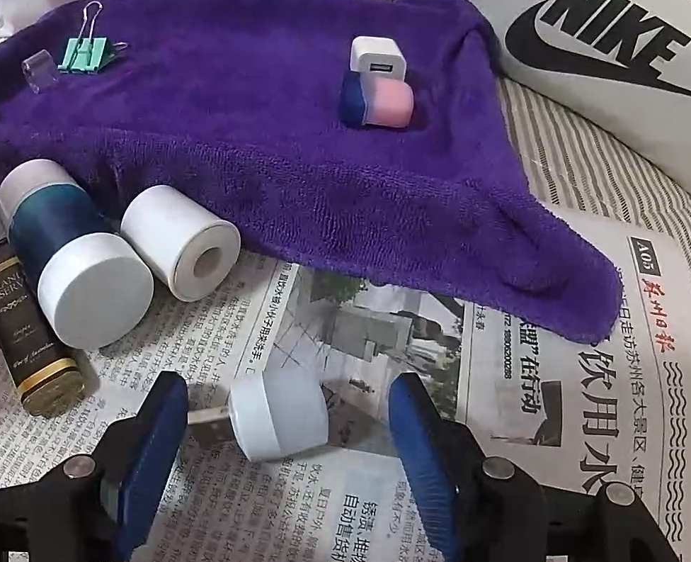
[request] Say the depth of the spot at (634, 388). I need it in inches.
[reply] 5.2 in
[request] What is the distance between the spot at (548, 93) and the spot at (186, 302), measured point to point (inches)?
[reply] 10.5 in
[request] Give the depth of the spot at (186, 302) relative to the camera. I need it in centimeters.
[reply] 14.1 cm
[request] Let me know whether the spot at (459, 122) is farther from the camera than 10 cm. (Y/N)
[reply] Y
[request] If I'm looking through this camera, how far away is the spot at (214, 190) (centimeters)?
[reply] 14.1 cm
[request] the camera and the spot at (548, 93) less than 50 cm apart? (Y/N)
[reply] Y
